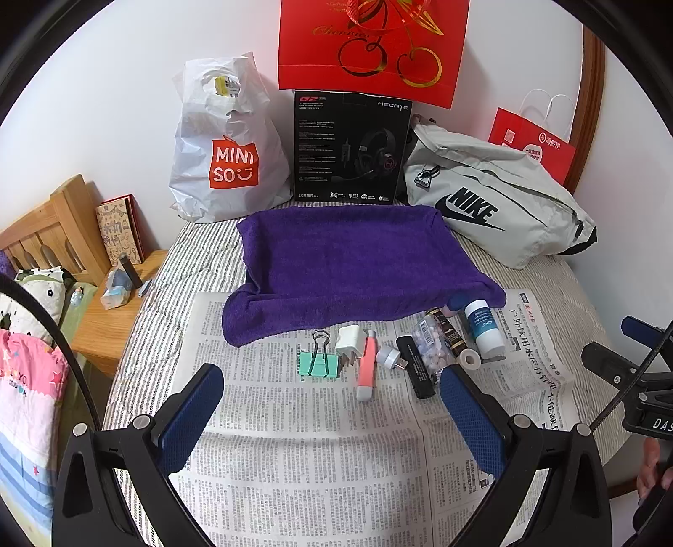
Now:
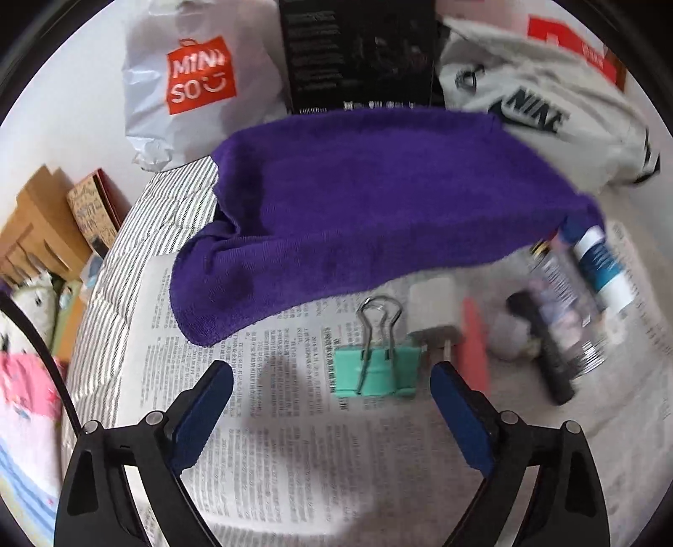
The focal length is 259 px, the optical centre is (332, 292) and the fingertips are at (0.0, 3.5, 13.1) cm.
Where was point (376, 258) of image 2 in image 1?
[327, 313]
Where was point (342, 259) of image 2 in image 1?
[311, 312]
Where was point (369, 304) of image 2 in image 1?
[316, 333]
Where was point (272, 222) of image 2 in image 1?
[275, 284]
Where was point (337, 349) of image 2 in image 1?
[301, 354]
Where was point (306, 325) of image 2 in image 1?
[289, 341]
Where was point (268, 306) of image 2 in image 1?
[271, 330]
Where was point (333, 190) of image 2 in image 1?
[313, 268]
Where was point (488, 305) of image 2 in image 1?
[385, 340]
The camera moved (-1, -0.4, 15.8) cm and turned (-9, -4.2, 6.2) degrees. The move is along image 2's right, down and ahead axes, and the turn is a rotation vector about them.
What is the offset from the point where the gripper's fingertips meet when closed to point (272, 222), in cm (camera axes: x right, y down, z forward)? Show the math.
In image 1: (275, 284)
Lens distortion: too large to triangulate
Depth by eye ~ 18.7 cm
Right of the camera ~ -4.6 cm
Down from the camera ~ -5.3 cm
Offset = (right, down, depth) - fingertips = (-4.6, -5.3, 18.7) - (0.0, 3.5, 13.1) = (-4.6, -8.8, 5.6) cm
Would closing now pinch that exact spot? no
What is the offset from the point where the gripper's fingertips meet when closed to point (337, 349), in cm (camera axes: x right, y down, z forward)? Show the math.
In image 1: (301, 354)
Lens distortion: small
Corrected for the turn = (301, 354) rotated by (9, 4.2, -6.2) degrees = (325, 314)
Disparity in y = 314 - 349 = -35 px
Pixels from centre = 314 - 292 = 22 px
Depth = (focal length * move down - pixels from centre * move ahead) / disparity = (259 * (-0.4) - 22 * 15.8) / (-35) = (-103.6 - 347.6) / (-35) = -451.2 / (-35) = 12.9 cm
Right of the camera = (x - centre x) * depth / focal length = (337 - 332) * 12.9 / 259 = 0.2 cm
Down from the camera = (y - centre y) * depth / focal length = (349 - 292) * 12.9 / 259 = 2.8 cm
Offset = (right, down, depth) - fingertips = (0.2, 2.8, 12.9) - (0.0, 3.5, 13.1) = (0.2, -0.7, -0.2) cm
Would closing now pinch that exact spot? yes
